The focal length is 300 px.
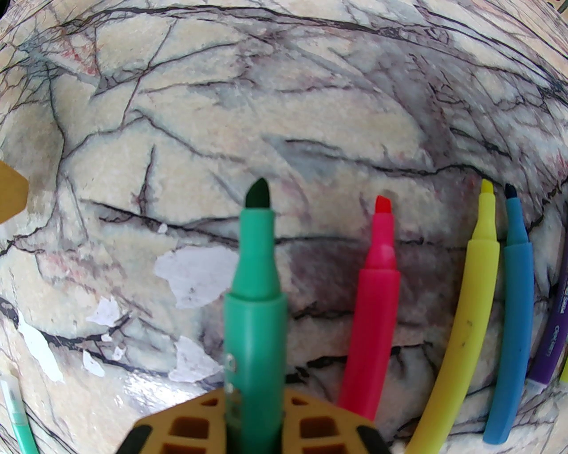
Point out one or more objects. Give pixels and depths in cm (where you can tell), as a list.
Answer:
- yellow pen (474, 288): 8.4 cm
- pink pen (377, 301): 8.8 cm
- green pen (254, 284): 5.5 cm
- blue pen (514, 311)

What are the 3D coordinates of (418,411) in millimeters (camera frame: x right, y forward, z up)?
(67, 89, -74)

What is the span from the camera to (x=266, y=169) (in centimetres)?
11.5

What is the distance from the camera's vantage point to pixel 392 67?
0.112 metres

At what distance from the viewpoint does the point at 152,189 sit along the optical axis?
4.84 inches

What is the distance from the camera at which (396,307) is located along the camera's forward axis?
89 millimetres

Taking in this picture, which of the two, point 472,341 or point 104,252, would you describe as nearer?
point 472,341

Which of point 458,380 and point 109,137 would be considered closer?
point 458,380

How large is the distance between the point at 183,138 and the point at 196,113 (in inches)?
0.52

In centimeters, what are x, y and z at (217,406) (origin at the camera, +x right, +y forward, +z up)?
(-1.1, 7.2, -4.9)

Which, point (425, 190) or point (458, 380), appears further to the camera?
point (425, 190)

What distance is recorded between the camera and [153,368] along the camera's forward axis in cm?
11.1

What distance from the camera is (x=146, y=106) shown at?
0.131 metres

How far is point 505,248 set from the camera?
0.289ft

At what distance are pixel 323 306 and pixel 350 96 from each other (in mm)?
87

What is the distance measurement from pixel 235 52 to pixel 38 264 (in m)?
0.154

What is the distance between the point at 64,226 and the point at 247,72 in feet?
0.390

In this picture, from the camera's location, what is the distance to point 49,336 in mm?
123
